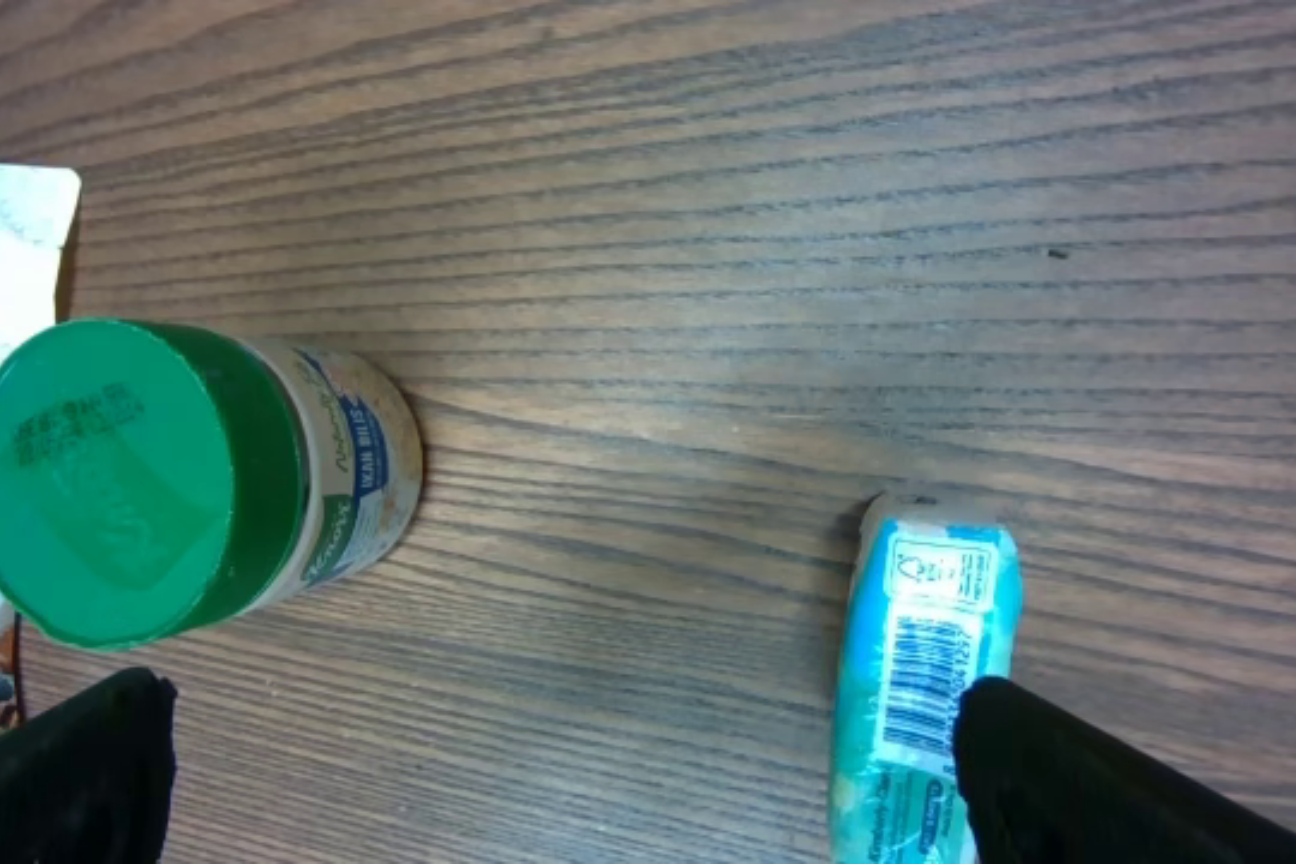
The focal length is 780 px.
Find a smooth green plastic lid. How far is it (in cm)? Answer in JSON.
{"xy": [135, 445], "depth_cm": 14.9}
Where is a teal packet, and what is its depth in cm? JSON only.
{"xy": [934, 608], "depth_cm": 14.5}
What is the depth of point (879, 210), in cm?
19.5
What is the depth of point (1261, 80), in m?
0.175
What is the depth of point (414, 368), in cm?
22.5
